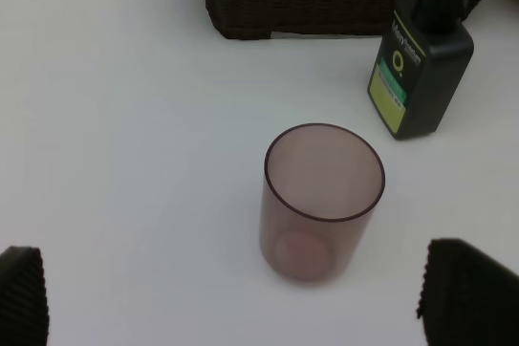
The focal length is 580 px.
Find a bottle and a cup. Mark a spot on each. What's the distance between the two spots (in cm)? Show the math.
Bottle: pixel (426, 50), depth ≈ 39.1 cm
Cup: pixel (324, 174), depth ≈ 37.9 cm
Offset in the image plane ≈ 10.8 cm
Depth offset = 39.1 - 37.9 = 1.2 cm
Straight-line distance = sqrt(offset in the image plane^2 + depth offset^2) = sqrt(10.8^2 + 1.2^2) = 10.9 cm
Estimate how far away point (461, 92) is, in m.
0.50
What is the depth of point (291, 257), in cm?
35.5
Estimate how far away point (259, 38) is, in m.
0.53
